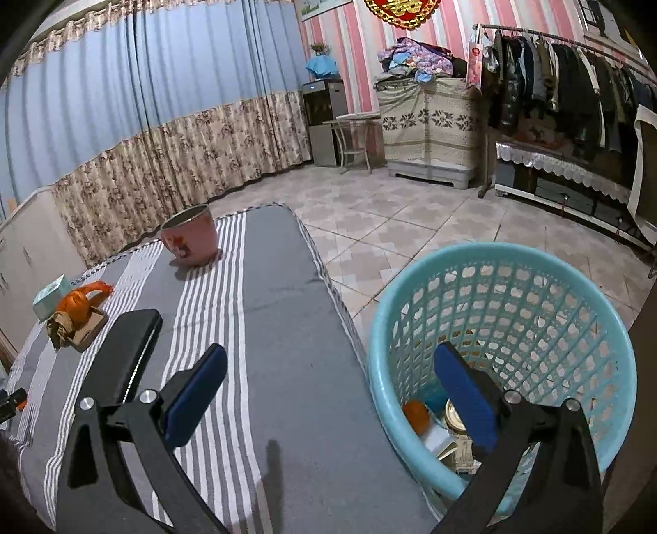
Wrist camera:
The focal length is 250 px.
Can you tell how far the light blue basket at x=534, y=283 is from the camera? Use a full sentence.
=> The distance from the camera to the light blue basket at x=534, y=283 is 21.3 centimeters.
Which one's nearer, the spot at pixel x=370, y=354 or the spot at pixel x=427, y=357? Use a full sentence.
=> Comparing the spot at pixel x=370, y=354 and the spot at pixel x=427, y=357, the smaller distance from the camera belongs to the spot at pixel x=370, y=354.
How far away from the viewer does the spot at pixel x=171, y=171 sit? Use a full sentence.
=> From where the picture was taken, the spot at pixel x=171, y=171 is about 189.7 centimeters away.
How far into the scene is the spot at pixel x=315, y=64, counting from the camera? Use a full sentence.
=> In camera coordinates, the spot at pixel x=315, y=64 has a depth of 208.0 centimeters.
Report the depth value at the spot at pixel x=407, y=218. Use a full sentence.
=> The spot at pixel x=407, y=218 is at a depth of 139.8 centimeters.
